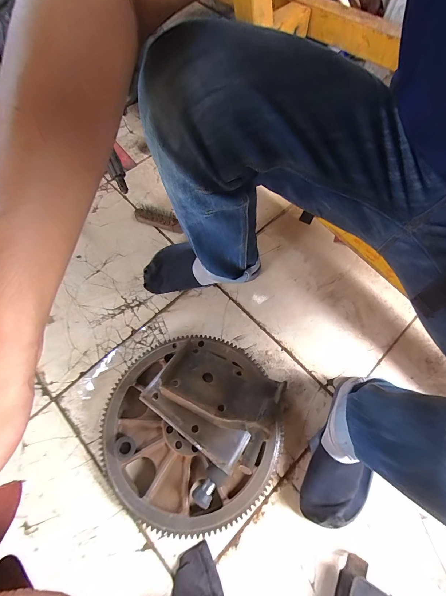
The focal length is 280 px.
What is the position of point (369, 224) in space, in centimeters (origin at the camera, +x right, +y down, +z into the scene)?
(19.8, -9.9, 37.9)

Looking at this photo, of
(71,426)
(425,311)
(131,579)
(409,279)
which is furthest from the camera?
(71,426)

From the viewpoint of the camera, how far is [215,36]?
208 mm

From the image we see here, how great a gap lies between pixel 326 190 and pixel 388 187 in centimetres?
8.6

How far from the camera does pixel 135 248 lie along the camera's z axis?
0.71m

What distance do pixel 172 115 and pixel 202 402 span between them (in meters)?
0.40

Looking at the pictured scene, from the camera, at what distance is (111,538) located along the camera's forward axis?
1.576 feet

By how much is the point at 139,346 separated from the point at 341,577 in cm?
51.8

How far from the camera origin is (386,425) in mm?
336

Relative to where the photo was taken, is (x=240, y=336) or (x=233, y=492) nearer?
(x=233, y=492)

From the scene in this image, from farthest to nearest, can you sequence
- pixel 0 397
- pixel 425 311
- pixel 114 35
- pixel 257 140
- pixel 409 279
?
pixel 409 279 → pixel 425 311 → pixel 257 140 → pixel 114 35 → pixel 0 397

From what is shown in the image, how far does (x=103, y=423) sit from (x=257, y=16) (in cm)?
97.3

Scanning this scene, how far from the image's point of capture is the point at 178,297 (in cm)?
65.4

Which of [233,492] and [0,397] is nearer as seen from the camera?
[0,397]

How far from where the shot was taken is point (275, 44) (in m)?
0.23

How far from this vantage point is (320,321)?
2.047 ft

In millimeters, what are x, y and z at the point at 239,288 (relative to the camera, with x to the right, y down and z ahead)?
(39, -21, 662)

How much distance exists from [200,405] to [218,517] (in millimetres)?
173

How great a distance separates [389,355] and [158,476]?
0.51m

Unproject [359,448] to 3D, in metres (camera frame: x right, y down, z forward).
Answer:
(0.171, 0.189, 0.355)

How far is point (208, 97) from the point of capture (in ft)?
0.72

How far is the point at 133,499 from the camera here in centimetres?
46.4

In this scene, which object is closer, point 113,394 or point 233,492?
point 233,492
